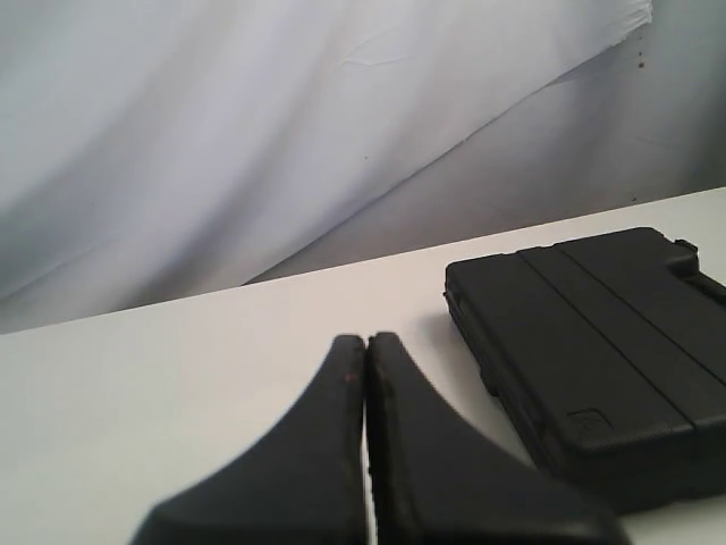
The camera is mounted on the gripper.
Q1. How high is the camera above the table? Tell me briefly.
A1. The camera is 293 millimetres above the table.

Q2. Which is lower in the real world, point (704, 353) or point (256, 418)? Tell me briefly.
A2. Of point (704, 353) and point (256, 418), point (256, 418) is lower.

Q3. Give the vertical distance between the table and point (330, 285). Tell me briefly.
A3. Point (330, 285) is 0 millimetres above the table.

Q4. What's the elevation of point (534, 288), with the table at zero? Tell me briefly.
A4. Measured up from the table, point (534, 288) is at 53 millimetres.

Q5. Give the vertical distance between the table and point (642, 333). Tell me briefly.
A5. Point (642, 333) is 53 millimetres above the table.

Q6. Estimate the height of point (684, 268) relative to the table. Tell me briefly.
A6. Point (684, 268) is 47 millimetres above the table.

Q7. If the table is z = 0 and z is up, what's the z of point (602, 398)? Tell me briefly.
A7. Point (602, 398) is 52 millimetres above the table.

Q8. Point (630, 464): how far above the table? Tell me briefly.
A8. Relative to the table, the height of point (630, 464) is 38 millimetres.

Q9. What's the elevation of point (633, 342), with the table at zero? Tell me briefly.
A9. Measured up from the table, point (633, 342) is at 52 millimetres.

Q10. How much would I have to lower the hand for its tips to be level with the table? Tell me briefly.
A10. The tool tip's height over the table is 217 millimetres.

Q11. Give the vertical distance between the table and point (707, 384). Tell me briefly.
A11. Relative to the table, the height of point (707, 384) is 53 millimetres.

